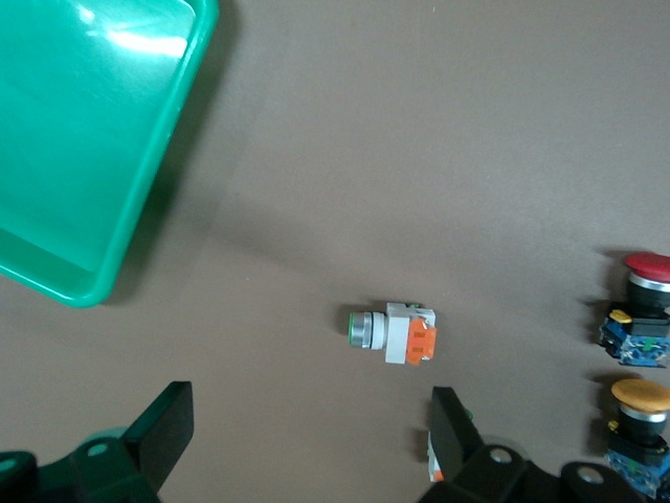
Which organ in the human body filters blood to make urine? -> The kidney
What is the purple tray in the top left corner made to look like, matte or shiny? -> It's shiny, but it's green, not purple.
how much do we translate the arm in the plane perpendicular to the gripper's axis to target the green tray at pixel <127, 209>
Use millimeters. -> 135 left; 84 up
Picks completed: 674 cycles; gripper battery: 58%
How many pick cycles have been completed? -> 674 cycles
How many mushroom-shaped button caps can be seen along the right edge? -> Two
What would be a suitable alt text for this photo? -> A robot gripper hovers over a plain surface with a plastic container and some push-button switches.
